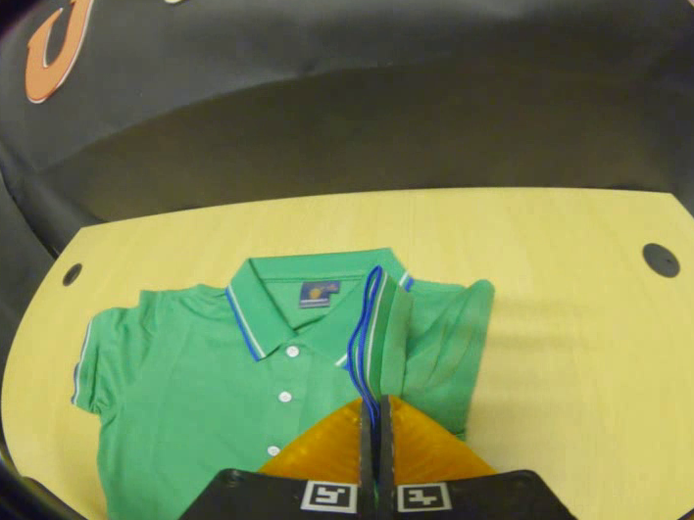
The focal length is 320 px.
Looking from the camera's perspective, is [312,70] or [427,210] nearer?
[312,70]

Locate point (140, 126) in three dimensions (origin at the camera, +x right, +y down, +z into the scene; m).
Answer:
(-0.272, -0.192, 0.305)

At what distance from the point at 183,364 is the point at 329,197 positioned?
0.28 meters

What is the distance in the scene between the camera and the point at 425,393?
19.1cm

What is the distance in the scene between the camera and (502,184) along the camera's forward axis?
13.40 inches

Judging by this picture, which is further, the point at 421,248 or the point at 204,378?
the point at 421,248

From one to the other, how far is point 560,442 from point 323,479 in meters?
0.18

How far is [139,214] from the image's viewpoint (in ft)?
1.51

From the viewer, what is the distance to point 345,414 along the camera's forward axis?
4.78 inches

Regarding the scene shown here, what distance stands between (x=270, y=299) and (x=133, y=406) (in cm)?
18.8

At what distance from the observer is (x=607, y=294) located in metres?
0.21

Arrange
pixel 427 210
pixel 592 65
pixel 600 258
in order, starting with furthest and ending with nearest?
1. pixel 427 210
2. pixel 600 258
3. pixel 592 65

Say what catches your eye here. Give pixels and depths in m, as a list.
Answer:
- collar [299,299]: 0.281 m
- shirt [211,391]: 0.223 m
- wooden table [614,370]: 0.164 m

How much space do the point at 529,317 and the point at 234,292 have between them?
10.56 inches

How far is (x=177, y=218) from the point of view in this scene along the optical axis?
0.43 metres

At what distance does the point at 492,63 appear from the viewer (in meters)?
0.21

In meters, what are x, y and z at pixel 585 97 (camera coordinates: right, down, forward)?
(0.234, -0.190, 0.205)

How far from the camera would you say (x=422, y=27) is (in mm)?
190
